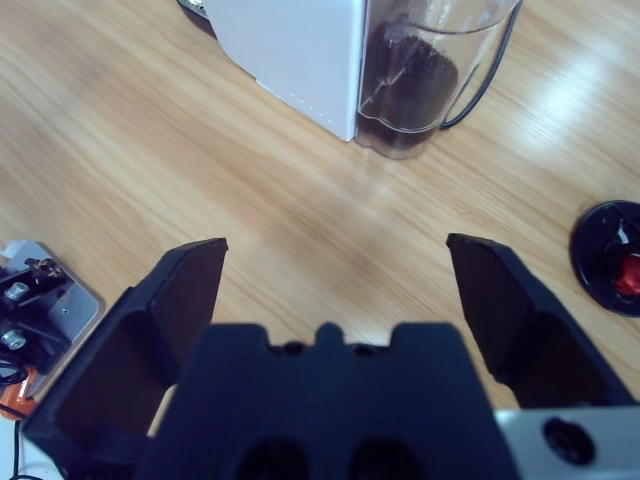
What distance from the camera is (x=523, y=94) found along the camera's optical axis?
12.17 inches

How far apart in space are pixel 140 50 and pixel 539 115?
17.34 inches

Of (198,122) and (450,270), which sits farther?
(198,122)

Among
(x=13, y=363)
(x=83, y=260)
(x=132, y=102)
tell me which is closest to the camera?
(x=13, y=363)

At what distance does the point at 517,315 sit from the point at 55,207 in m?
0.40

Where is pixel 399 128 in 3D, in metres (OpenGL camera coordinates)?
(0.060, 0.106, -0.251)

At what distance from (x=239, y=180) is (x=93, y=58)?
0.775ft

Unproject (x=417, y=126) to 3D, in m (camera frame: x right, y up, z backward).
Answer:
(0.074, 0.106, -0.247)

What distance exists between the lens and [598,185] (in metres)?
0.29

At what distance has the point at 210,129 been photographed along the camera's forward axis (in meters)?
0.31

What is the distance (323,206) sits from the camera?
0.956ft

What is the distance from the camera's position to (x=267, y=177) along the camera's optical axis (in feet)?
0.98

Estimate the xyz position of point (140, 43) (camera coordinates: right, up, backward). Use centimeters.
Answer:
(-21.4, 24.0, -33.2)

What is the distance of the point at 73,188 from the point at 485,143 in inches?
16.63

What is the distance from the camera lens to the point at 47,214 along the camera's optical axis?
0.970 feet

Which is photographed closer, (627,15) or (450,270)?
(450,270)

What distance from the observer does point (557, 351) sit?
0.07 metres

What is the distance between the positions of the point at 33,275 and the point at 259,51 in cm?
28.0

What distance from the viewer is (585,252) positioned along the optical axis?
0.890ft

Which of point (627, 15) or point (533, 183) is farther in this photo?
point (627, 15)

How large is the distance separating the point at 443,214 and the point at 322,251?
122 mm

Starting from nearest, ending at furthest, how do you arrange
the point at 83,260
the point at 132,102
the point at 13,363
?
the point at 13,363 → the point at 83,260 → the point at 132,102

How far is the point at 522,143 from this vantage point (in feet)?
0.98
